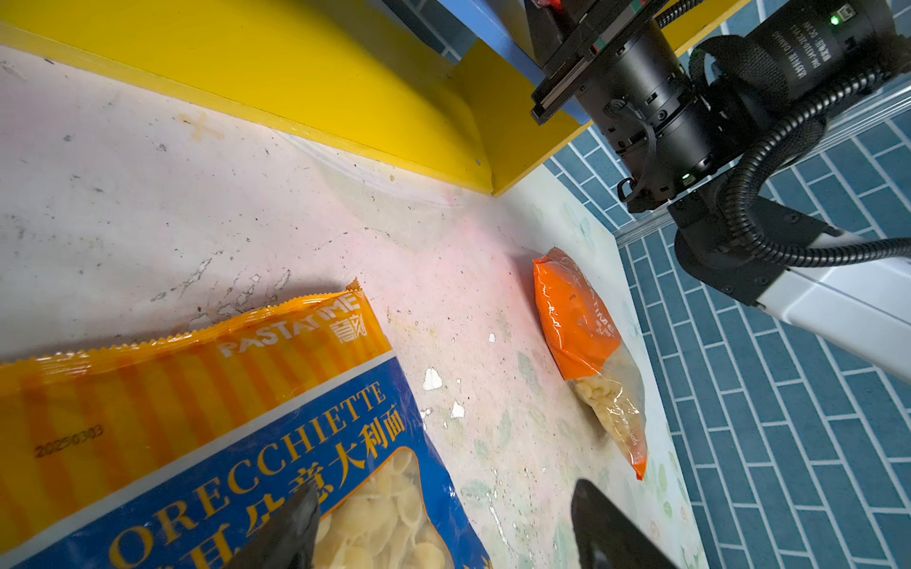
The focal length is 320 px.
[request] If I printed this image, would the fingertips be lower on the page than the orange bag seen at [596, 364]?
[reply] Yes
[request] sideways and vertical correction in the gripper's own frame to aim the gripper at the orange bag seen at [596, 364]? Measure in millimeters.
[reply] Right: 191 mm, down: 142 mm
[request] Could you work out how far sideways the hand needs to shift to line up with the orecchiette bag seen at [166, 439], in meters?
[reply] Left: 0.106 m
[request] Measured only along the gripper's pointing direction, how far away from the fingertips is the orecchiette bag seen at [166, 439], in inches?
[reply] 1.2 in
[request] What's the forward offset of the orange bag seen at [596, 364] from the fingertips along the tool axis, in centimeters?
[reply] 25.8 cm
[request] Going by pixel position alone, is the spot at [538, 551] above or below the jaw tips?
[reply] Below
